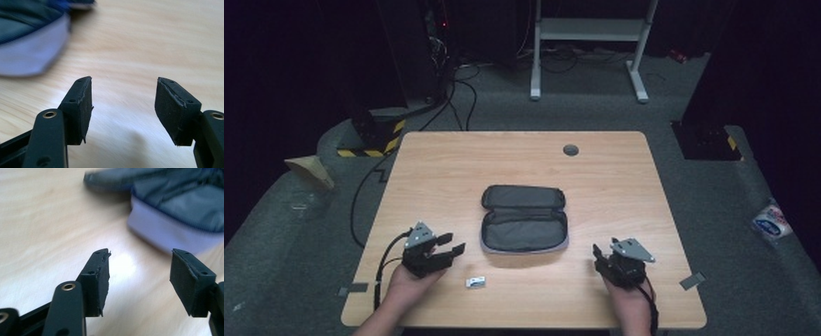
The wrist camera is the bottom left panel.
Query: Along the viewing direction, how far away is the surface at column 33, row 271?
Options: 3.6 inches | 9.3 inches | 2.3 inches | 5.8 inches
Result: 5.8 inches
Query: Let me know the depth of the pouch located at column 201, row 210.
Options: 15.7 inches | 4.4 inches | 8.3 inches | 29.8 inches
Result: 8.3 inches
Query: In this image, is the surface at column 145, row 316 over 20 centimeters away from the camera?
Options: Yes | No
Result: No
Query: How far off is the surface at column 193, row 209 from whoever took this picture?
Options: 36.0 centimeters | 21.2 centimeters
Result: 21.2 centimeters
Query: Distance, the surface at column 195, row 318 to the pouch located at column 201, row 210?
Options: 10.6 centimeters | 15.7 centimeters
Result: 15.7 centimeters
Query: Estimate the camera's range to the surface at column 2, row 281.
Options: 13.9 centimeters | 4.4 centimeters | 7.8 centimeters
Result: 13.9 centimeters
